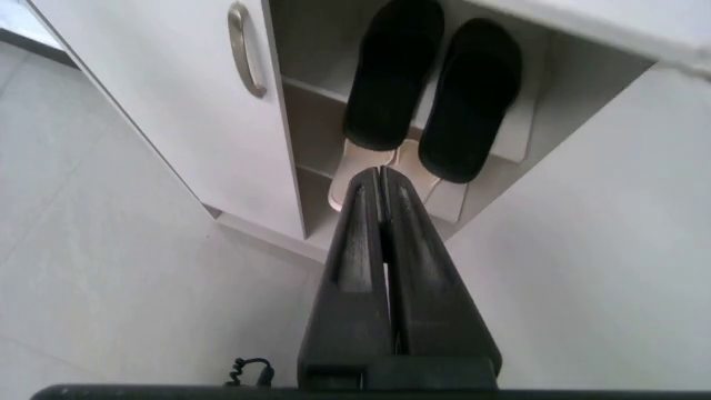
The point at (143, 230) lies at roughly 1.007m from the camera.
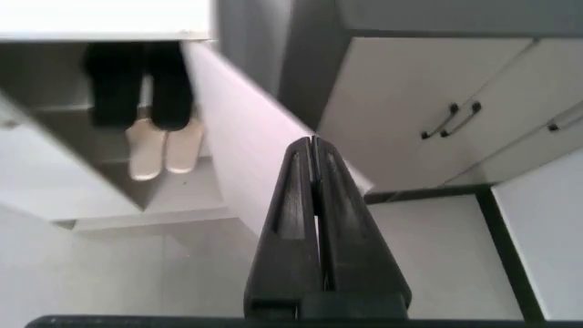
The point at (446, 304) lies at roughly 1.076m from the camera.
